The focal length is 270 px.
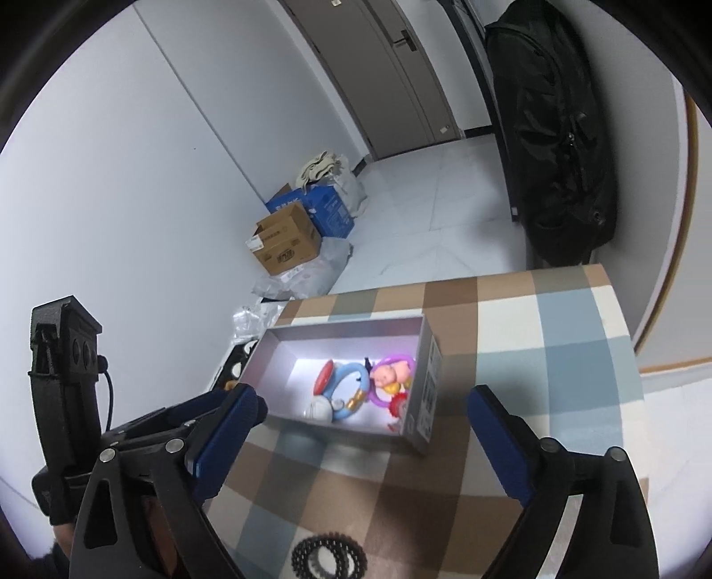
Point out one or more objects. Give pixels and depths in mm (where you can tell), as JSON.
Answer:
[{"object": "checkered table", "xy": [534, 356], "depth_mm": 199}, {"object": "blue ring", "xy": [349, 387]}, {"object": "red disc", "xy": [323, 376], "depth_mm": 264}, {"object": "grey open box", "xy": [425, 379], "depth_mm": 192}, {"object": "black beaded bracelet", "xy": [329, 556]}]

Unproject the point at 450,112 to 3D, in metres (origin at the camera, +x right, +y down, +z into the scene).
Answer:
(0.710, -1.619, 1.739)

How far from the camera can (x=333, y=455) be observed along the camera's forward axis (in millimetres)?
222

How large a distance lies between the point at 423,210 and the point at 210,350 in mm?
1180

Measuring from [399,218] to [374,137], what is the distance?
4.417 feet

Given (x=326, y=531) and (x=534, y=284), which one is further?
(x=534, y=284)

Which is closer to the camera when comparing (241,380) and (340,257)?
(241,380)

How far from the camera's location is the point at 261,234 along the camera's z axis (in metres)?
1.069

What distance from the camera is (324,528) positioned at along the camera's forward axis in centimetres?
17.3

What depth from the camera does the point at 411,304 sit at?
1.019 ft

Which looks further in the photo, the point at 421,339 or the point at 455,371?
the point at 455,371

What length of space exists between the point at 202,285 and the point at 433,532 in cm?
111.8

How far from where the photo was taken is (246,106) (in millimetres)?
1120

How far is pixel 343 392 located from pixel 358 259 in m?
1.022

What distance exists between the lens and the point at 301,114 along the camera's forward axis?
153.7 cm

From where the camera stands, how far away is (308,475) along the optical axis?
8.52 inches

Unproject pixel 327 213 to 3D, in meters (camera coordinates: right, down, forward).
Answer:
(-0.176, -0.473, 1.285)

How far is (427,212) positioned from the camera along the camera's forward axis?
1.267m
